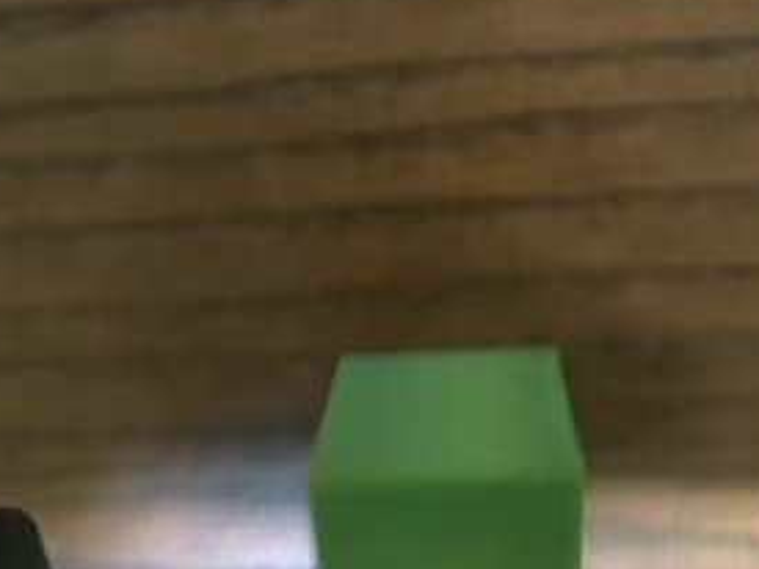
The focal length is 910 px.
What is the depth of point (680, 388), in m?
0.11
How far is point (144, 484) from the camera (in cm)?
11.7
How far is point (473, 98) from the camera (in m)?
0.10
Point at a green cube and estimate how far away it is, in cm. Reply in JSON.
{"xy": [448, 515], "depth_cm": 8.7}
